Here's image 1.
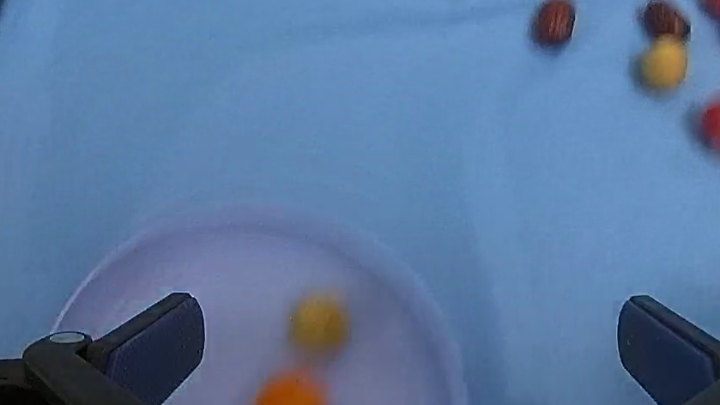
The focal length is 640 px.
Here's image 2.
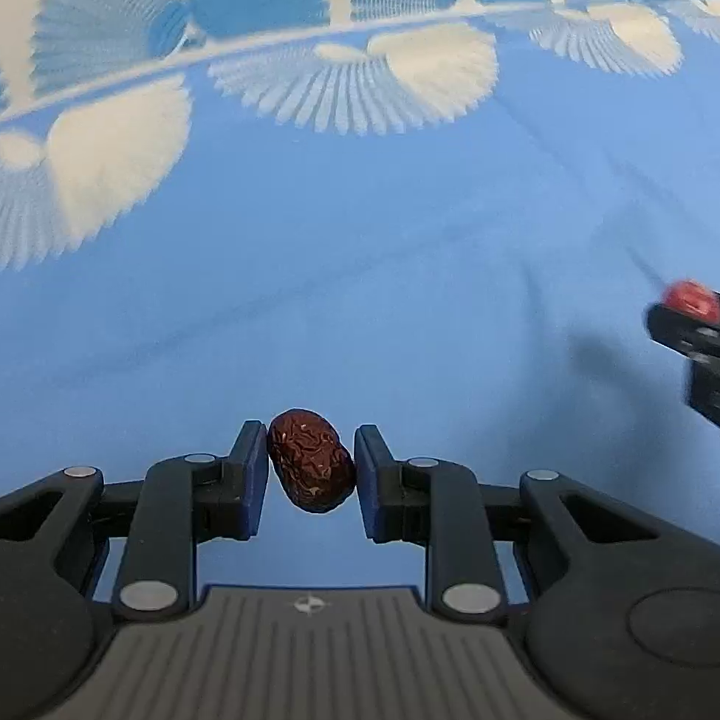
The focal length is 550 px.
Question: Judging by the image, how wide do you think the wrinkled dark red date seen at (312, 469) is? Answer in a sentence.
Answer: The wrinkled dark red date seen at (312, 469) has a width of 18 millimeters.

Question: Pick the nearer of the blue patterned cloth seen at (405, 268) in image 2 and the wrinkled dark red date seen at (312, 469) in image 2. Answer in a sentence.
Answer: Out of the blue patterned cloth seen at (405, 268) in image 2 and the wrinkled dark red date seen at (312, 469) in image 2, closest to the camera is the wrinkled dark red date.

